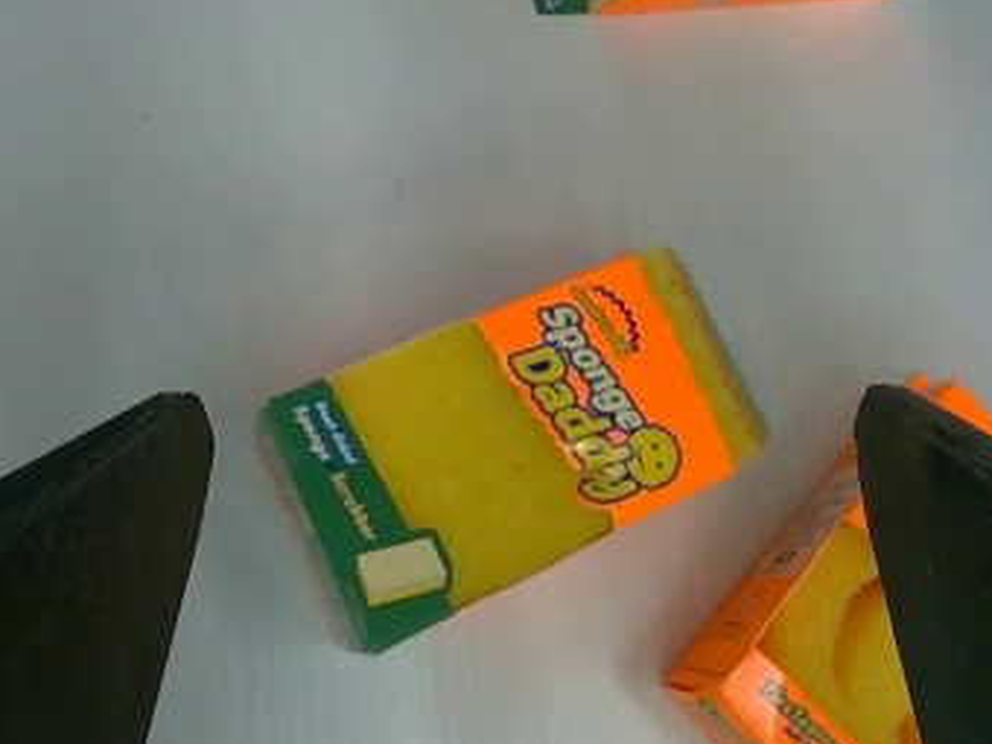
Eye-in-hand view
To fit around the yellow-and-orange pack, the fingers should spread 68 millimeters.
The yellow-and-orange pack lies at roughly 308 millimeters from the camera.
